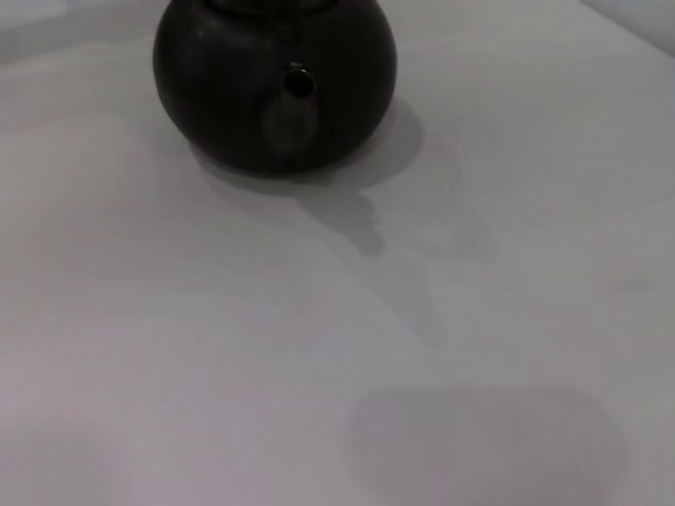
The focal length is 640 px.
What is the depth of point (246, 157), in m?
0.33
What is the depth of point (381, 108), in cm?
34.2
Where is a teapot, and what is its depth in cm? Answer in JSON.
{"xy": [280, 102], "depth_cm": 27.7}
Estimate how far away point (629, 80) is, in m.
0.43
